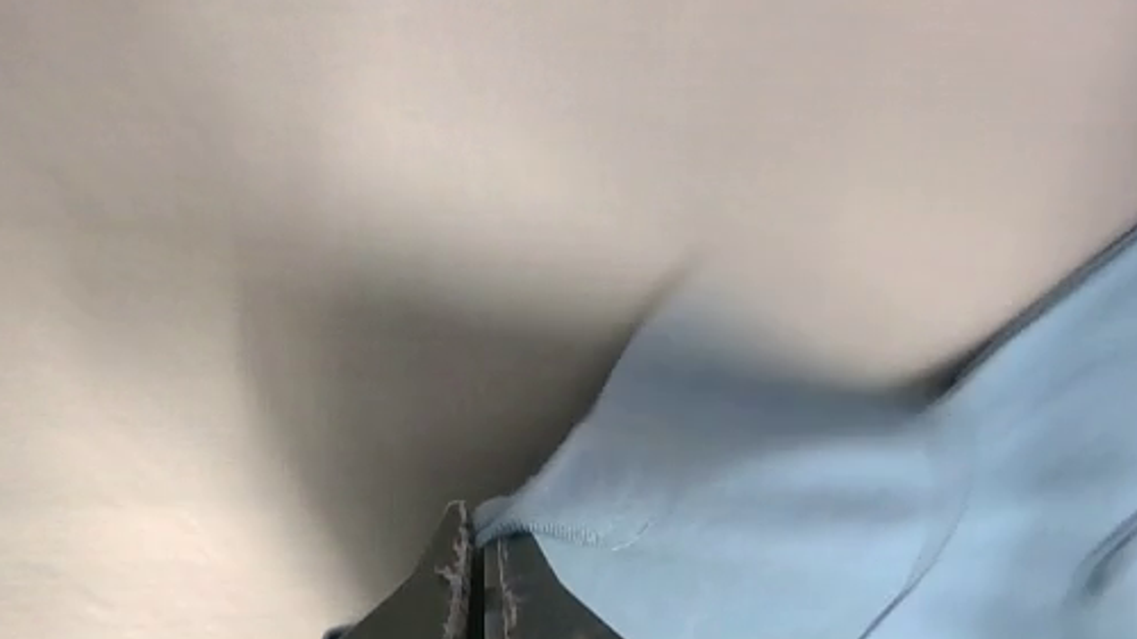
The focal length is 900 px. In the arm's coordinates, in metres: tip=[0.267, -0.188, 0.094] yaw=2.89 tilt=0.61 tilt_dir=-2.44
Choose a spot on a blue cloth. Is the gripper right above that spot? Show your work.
Blue cloth: at (1031, 515)
Spot straight below the gripper: (362, 377)
Offset right in the picture ≈ 0.261 m
Offset up in the picture ≈ -0.091 m
Picture right, in the arm's axes = (cos(yaw), sin(yaw)) = (cos(2.89), sin(2.89)) = (-0.969, 0.249)
Picture up, in the arm's axes = (-sin(yaw), cos(yaw)) = (-0.249, -0.969)
Move = offset right × picture right + offset up × picture up = 0.261 × (-0.969, 0.249) + (-0.091) × (-0.249, -0.969) = (-0.230, 0.153) m
Goal = tip + move = (0.267, -0.188) + (-0.230, 0.153) = (0.037, -0.035) m
Length of the move = √((-0.230)² + 0.153²) = 0.276 m
Lined up (within 0.02 m)? 0.276 ≥ 0.02, so no
